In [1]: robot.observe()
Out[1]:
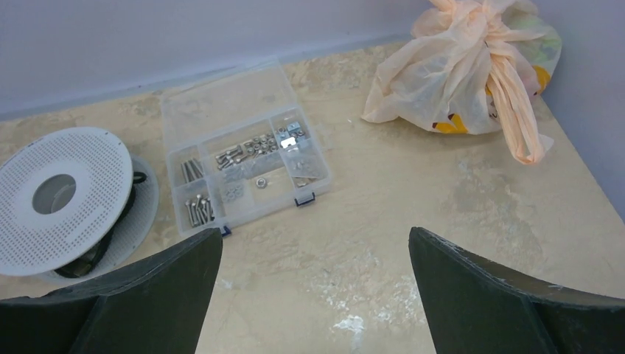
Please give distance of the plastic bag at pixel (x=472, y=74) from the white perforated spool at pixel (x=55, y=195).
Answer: Roughly 54.0 cm
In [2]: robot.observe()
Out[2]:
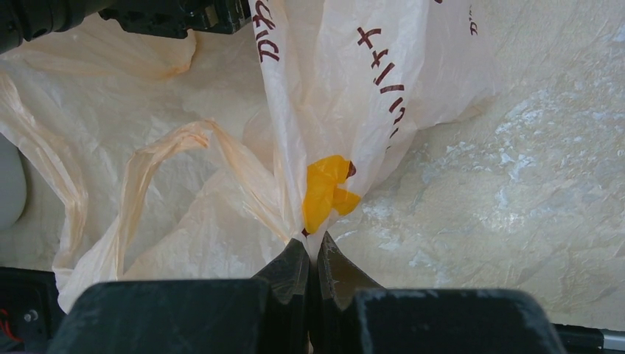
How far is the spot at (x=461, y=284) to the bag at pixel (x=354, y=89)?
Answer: Roughly 20.3 cm
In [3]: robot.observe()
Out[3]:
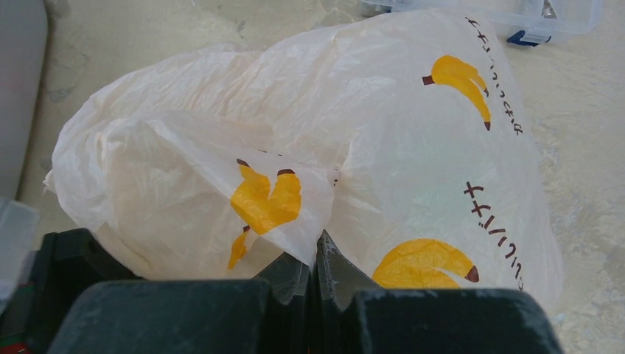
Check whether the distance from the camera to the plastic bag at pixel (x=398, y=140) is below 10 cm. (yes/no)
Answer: No
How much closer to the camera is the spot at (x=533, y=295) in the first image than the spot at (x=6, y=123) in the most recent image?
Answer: 20.2 cm
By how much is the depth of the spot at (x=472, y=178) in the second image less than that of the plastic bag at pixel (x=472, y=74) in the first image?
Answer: 13.6 cm
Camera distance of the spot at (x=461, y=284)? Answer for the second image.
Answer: Roughly 25.1 cm
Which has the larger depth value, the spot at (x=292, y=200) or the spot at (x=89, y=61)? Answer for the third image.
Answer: The spot at (x=89, y=61)
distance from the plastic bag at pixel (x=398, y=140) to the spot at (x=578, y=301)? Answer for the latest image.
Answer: Roughly 29.1 cm
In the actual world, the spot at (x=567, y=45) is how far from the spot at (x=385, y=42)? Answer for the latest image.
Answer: Roughly 24.7 cm
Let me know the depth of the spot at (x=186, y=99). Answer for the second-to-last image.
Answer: Roughly 28.3 cm
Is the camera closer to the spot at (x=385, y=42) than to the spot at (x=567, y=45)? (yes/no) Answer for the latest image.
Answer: Yes
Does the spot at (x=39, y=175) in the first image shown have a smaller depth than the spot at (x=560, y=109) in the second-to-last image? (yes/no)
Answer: No
